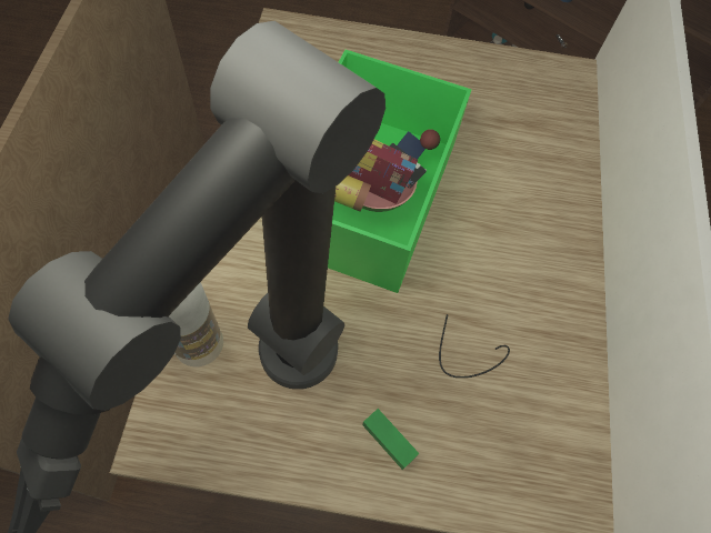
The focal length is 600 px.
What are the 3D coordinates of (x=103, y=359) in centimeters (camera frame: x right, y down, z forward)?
(-21.7, 8.0, 51.4)

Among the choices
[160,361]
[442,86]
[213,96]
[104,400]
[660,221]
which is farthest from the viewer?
[442,86]

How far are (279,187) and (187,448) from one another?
622 mm

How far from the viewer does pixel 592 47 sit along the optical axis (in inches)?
82.57

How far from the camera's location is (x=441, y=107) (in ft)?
3.939

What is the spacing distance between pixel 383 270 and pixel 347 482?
36.4cm

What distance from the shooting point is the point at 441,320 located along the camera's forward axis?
1108 millimetres

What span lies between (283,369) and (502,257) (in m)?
0.483

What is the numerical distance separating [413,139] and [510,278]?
33.4cm

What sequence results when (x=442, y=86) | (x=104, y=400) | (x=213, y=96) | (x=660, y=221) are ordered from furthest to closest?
(x=442, y=86), (x=660, y=221), (x=104, y=400), (x=213, y=96)

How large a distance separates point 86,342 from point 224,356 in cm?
54.2

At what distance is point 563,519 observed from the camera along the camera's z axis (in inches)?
37.92

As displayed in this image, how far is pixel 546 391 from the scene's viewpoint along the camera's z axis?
1057mm

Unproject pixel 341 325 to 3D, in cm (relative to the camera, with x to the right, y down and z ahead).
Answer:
(-2.2, 9.4, 94.3)

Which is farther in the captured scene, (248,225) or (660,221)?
(660,221)

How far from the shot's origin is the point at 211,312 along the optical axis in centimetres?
94.9

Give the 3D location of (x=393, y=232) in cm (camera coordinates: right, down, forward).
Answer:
(7.6, -6.7, 118.4)

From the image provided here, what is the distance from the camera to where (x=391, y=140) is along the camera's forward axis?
1287mm

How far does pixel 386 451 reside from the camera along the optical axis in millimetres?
994

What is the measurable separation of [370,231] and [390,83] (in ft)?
0.986

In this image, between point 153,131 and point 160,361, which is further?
point 153,131

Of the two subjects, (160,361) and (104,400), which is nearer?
(104,400)

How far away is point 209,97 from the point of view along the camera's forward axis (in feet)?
7.737
